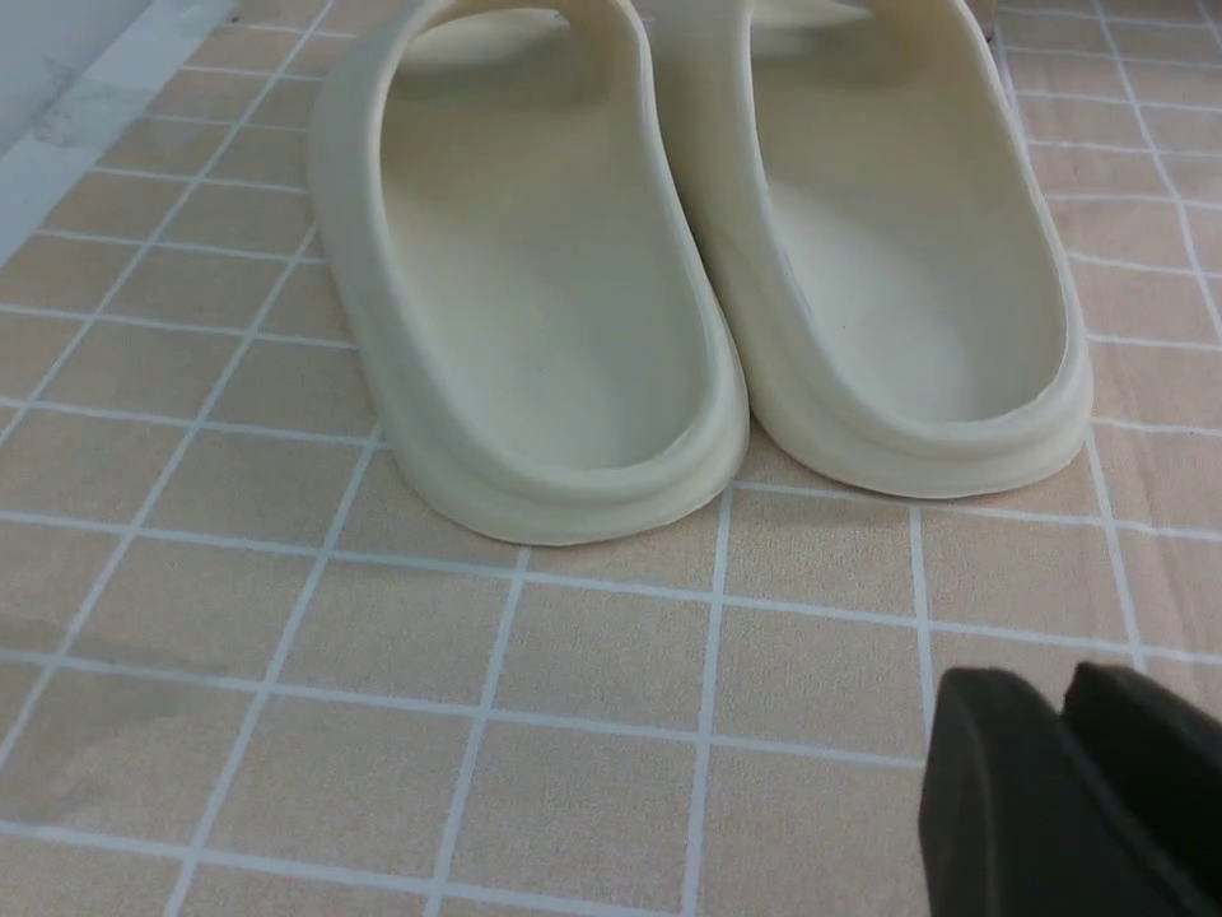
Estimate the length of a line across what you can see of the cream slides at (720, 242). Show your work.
Real size ≈ 19.9 cm
Edge pixels: (340, 290), (1040, 203)
Size in the image = √((1040 - 340)² + (290 - 203)²) = 705 px
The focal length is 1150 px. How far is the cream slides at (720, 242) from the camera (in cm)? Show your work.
Distance from the camera = focal length × real size / size in the image = 1150 × 19.9 / 705 = 32.5 cm
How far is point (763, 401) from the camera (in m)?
0.308
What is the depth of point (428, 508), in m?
0.297
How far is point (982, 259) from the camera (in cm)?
33.6
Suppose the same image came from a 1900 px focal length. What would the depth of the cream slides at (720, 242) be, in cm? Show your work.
Distance from the camera = focal length × real size / size in the image = 1900 × 19.9 / 705 = 53.6 cm
